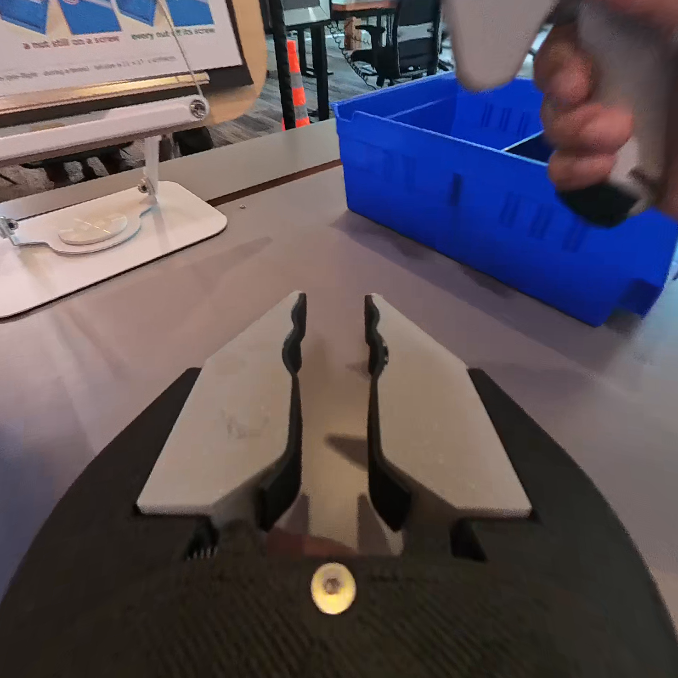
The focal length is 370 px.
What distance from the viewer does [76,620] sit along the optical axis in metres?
0.051

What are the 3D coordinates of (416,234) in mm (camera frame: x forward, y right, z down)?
(350, 74, -101)

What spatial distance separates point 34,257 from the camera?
0.344 m

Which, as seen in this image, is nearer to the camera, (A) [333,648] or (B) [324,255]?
(A) [333,648]

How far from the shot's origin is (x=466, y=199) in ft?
0.940

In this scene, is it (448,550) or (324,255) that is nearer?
(448,550)

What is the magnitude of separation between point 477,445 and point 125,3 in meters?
0.328

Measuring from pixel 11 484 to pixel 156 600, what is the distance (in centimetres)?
21.6

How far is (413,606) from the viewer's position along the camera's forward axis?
1.93 inches

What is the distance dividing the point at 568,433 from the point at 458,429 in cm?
17.6

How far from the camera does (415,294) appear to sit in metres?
0.304

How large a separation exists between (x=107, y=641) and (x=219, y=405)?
0.044m

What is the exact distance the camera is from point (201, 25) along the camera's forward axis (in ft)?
0.846

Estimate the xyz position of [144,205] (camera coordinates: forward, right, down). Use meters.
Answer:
(0.404, -0.215, -0.149)

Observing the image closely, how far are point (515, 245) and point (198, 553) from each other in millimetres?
286

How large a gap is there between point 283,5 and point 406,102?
44.1cm

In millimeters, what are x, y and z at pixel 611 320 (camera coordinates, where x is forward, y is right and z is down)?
(278, 204, -15)

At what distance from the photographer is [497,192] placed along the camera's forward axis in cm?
26.3

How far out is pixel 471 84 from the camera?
0.139 metres

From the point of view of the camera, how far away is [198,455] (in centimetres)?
7.2
